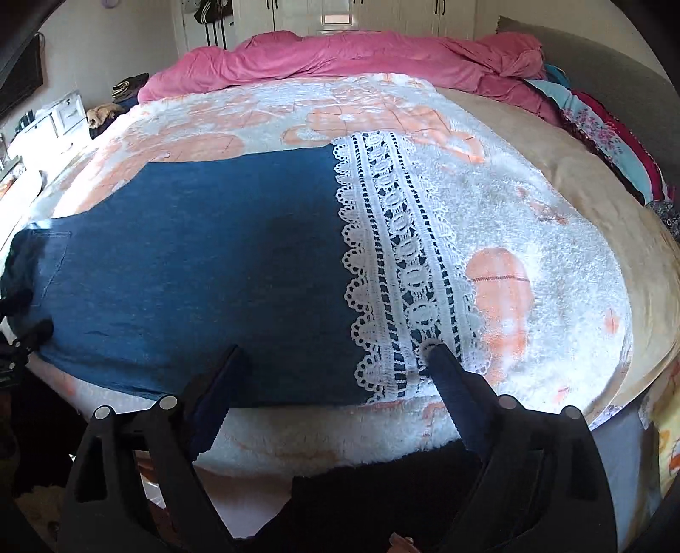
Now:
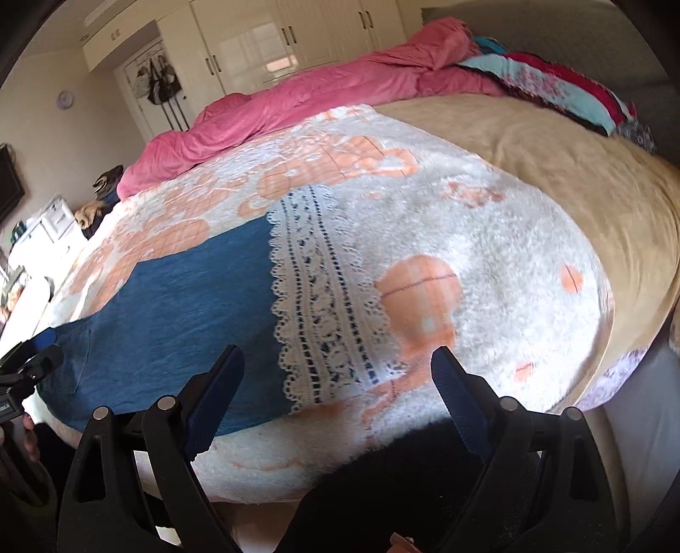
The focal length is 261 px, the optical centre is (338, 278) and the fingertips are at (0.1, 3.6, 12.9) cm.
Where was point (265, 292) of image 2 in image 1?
[328, 236]
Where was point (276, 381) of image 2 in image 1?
[344, 359]
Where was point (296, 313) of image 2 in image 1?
[376, 277]
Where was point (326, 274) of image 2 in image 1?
[418, 240]
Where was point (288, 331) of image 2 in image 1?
[364, 296]
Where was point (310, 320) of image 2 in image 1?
[398, 293]
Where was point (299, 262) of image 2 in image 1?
[377, 213]
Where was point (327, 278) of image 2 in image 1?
[420, 246]
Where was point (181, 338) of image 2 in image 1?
[193, 264]
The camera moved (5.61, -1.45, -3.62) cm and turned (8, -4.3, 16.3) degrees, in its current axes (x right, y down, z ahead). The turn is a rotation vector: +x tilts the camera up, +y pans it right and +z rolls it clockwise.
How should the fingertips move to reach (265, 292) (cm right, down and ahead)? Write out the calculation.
In image 1: (328, 236)
Lens distortion: small
With the camera's turn undone = (328, 236) rotated by (-8, 4.3, -16.3) degrees = (341, 274)
Disparity in x = 341 − 265 = 76 px
Pixels from centre = 341 − 338 = 3 px
Depth = (focal length × move right − pixels from centre × move ahead) ÷ disparity = (261 × 5.61 − 3 × (-3.62)) ÷ 76 = (1464.21 − (-10.86)) ÷ 76 = 1475.07 ÷ 76 = 19.4 cm
Right of the camera = (x − centre x) × depth ÷ focal length = (265 − 338) × 19.4 ÷ 261 = -5.4 cm
Down from the camera = (y − centre y) × depth ÷ focal length = (292 − 278) × 19.4 ÷ 261 = 1.0 cm
From the fingertips = (right, down, depth) − fingertips = (-5.4, 1.0, 19.4) − (0.1, 3.6, 12.9) = (-5.5, -2.6, 6.5) cm
If I closed now, would that point be between the fingertips? no
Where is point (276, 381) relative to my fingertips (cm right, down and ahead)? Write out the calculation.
In image 1: (344, 359)
Lens distortion: small
With the camera's turn undone = (344, 359) rotated by (-8, 4.3, -16.3) degrees = (394, 393)
Disparity in x = 394 − 276 = 118 px
Pixels from centre = 394 − 338 = 56 px
Depth = (focal length × move right − pixels from centre × move ahead) ÷ disparity = (261 × 5.61 − 56 × (-3.62)) ÷ 118 = (1464.21 − (-202.72)) ÷ 118 = 1666.93 ÷ 118 = 14.1 cm
Right of the camera ≈ -3.6 cm
Down from the camera ≈ 6.0 cm
From the fingertips = (right, down, depth) − fingertips = (-3.6, 6.0, 14.1) − (0.1, 3.6, 12.9) = (-3.7, 2.4, 1.2) cm
If I closed now, would that point be between the fingertips? no
